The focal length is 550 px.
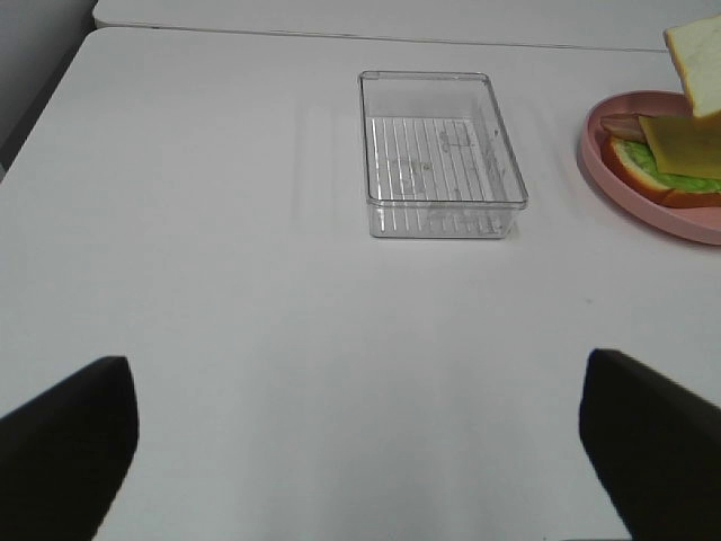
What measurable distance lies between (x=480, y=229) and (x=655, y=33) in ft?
1.544

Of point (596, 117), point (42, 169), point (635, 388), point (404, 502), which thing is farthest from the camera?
point (596, 117)

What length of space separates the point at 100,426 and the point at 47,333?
34.2 cm

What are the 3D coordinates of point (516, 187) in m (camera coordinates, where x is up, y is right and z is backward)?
(0.049, 0.134, -0.473)

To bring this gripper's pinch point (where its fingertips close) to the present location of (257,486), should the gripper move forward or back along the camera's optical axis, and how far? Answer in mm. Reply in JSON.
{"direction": "forward", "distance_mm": 216}

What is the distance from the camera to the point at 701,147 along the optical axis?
1.750 ft

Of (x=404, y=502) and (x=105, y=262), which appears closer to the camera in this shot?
(x=404, y=502)

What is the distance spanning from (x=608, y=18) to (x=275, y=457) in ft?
2.356

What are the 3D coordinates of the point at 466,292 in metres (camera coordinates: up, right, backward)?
(-0.037, 0.087, -0.443)

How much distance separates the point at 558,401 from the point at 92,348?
0.325 meters

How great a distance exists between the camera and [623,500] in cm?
10.6

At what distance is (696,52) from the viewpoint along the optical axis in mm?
467

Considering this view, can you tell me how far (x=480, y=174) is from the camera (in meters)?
0.542

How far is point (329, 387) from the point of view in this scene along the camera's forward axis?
382 millimetres

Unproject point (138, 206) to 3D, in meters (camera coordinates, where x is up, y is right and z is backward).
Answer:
(0.034, -0.191, -0.485)

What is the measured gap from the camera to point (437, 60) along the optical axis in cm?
67.3

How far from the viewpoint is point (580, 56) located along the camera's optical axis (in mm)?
694

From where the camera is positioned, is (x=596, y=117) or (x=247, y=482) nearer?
(x=247, y=482)

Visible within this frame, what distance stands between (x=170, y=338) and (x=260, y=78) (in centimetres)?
34.0

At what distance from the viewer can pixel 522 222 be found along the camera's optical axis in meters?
0.499

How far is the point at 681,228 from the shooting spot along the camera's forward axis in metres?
0.482

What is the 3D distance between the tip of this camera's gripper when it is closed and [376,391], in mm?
270

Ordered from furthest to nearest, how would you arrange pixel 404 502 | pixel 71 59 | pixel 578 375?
pixel 71 59 → pixel 578 375 → pixel 404 502

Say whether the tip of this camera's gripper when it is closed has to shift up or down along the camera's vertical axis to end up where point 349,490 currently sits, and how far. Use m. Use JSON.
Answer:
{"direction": "down", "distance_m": 0.116}

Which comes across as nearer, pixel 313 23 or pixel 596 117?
pixel 596 117

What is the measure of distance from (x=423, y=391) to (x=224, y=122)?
1.131 ft

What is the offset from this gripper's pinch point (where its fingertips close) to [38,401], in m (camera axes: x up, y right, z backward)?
(0.005, -0.054, 0.026)
